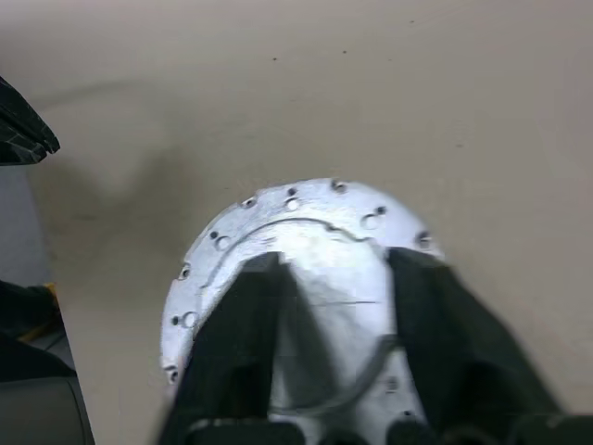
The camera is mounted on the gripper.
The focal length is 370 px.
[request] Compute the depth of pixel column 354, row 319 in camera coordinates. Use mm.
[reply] about 95 mm
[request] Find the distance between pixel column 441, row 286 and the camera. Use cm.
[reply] about 7.5 cm
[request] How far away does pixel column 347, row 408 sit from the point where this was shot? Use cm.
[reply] about 8.7 cm
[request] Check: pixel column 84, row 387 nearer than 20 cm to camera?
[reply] yes
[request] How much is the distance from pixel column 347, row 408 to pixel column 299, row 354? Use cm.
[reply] about 1.7 cm
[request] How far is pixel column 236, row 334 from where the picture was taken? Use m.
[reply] about 0.067 m
